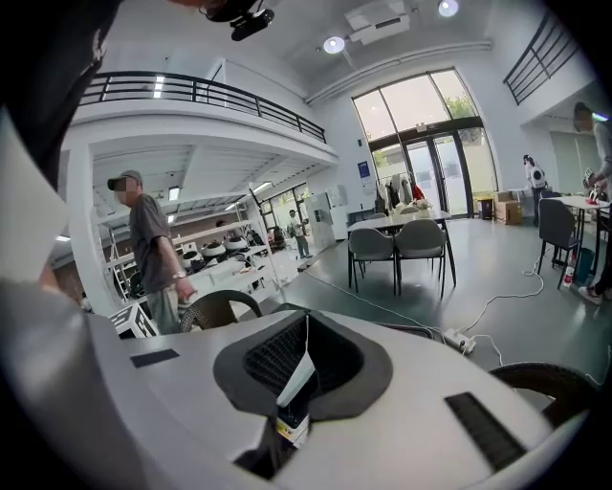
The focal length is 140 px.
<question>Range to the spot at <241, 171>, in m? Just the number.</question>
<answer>3.582</answer>
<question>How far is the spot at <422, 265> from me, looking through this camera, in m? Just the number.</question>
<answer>1.726</answer>
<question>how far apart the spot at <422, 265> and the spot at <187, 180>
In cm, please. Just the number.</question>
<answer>457.0</answer>
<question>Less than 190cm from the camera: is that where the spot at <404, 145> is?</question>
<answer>no</answer>
